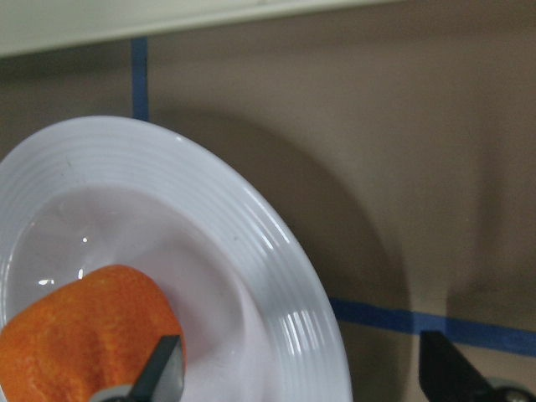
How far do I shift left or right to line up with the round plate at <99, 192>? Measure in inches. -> About 3.6 in left, I think.
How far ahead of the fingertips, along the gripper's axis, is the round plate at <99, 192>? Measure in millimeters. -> Something like 27 mm.
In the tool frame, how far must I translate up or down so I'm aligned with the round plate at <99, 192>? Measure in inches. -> Go 2.4 in up.
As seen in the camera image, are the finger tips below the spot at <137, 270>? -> Yes.
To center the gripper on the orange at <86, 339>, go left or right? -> Looks like left.
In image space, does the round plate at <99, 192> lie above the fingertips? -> Yes.
